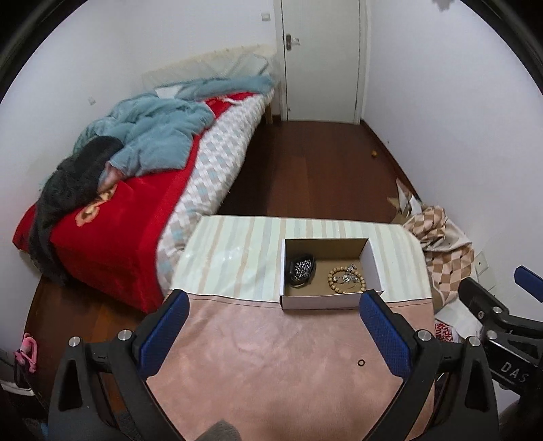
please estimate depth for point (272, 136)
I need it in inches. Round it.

73 in.

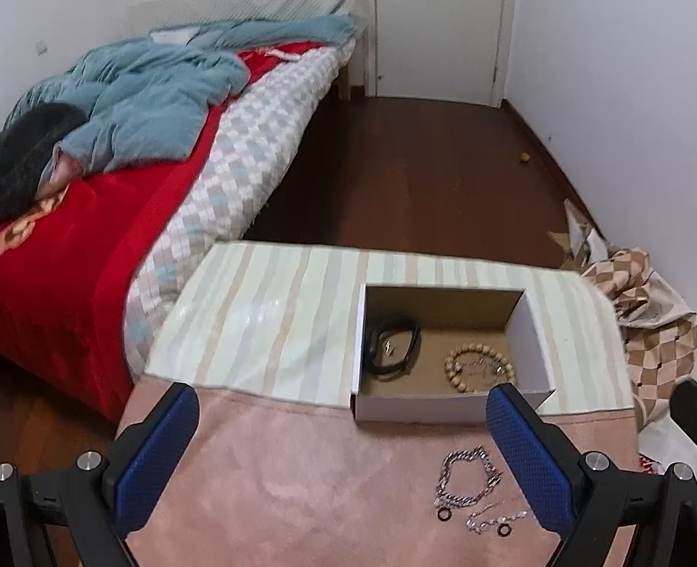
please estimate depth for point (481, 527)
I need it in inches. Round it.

10 in.

